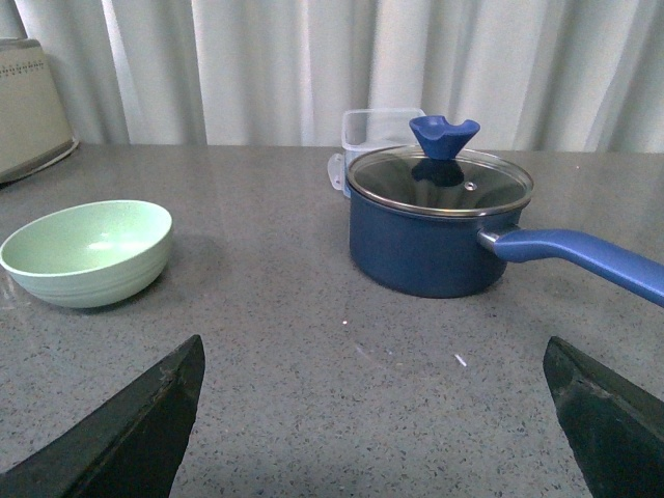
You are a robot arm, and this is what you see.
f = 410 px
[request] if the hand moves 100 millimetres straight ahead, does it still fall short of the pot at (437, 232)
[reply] Yes
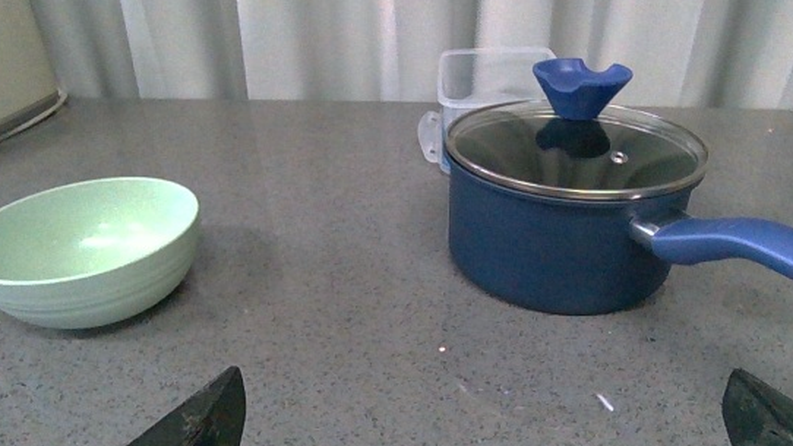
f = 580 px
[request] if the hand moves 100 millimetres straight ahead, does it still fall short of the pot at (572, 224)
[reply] Yes
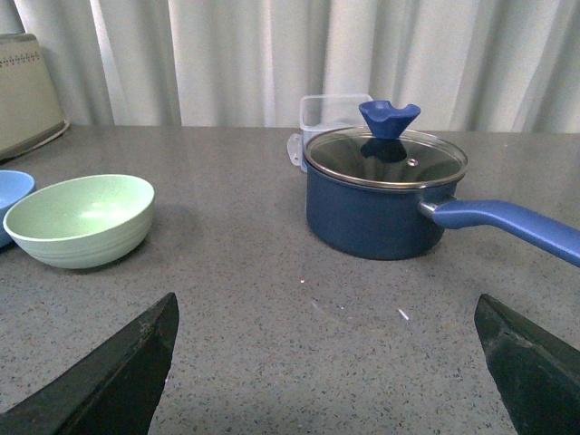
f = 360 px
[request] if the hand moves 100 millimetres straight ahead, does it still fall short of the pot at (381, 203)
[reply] Yes
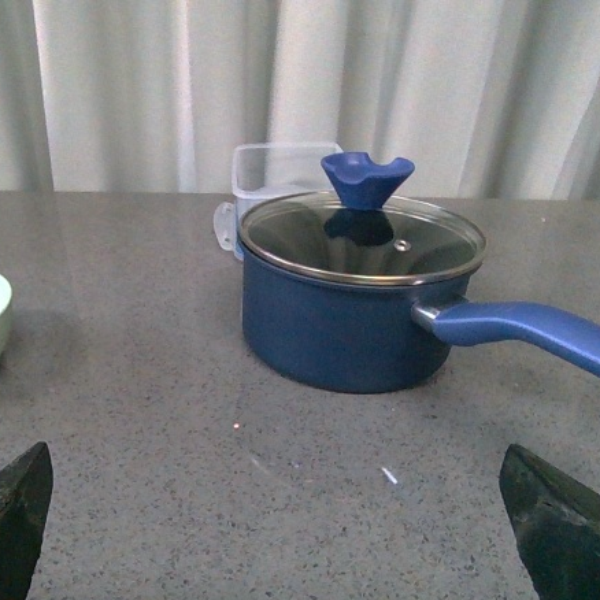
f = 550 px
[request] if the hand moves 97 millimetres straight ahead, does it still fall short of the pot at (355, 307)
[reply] Yes
